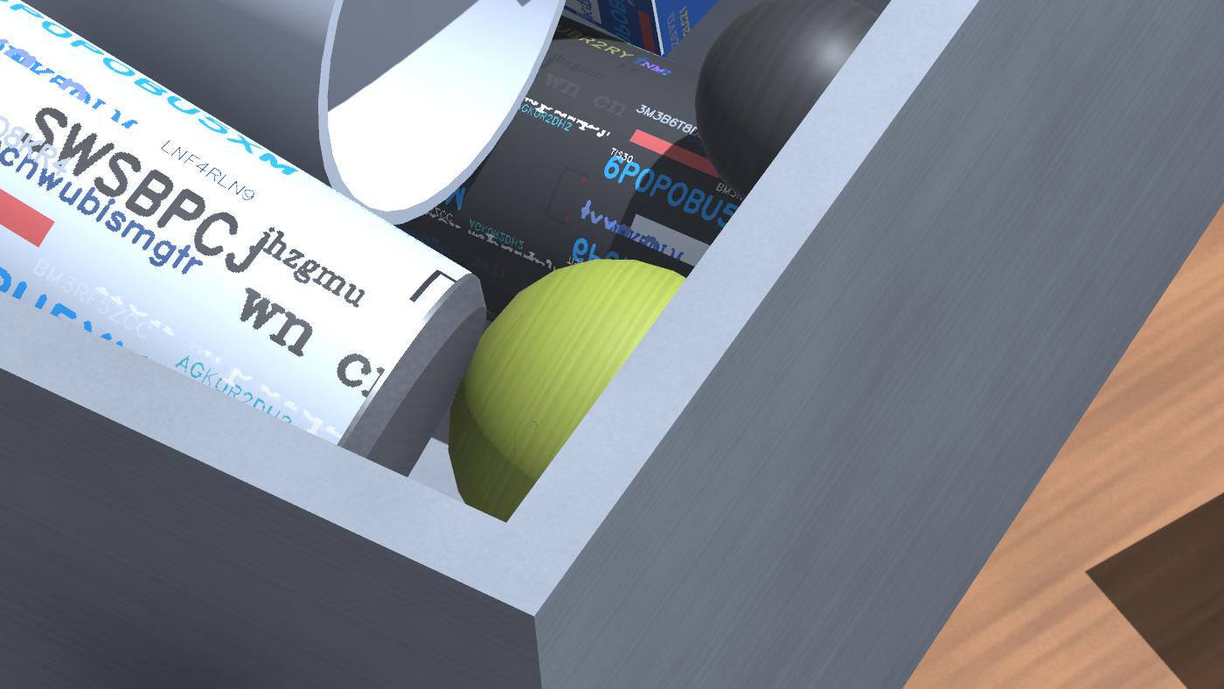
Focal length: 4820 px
Depth check: is the spot at pixel (457, 100) in front of the spot at pixel (407, 559) from the camera's point of view?

no

Are the camera and the spot at pixel (72, 230) separated by more than 60 centimeters?

yes

Quick one: depth of the spot at pixel (147, 593)?

79.9 centimeters

Does the spot at pixel (274, 365) fall at a range of less than 200 centimeters from the camera?

yes

How far away from the viewer does the spot at pixel (195, 504) sit?

76.7 centimeters

How far back from the lens is the spot at pixel (499, 459)?

88.1 centimeters

Now find how far the spot at pixel (407, 559) is from the spot at pixel (195, 504).

4.3 centimeters

